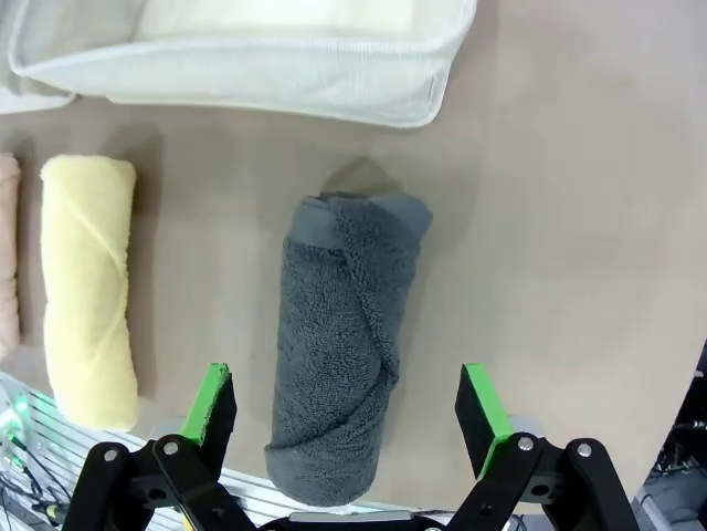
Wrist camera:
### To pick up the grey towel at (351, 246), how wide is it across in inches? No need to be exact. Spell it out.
Three inches.

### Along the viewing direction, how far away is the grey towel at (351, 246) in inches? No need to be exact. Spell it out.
Seven inches.

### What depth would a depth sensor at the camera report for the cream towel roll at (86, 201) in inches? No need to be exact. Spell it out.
Nine inches.

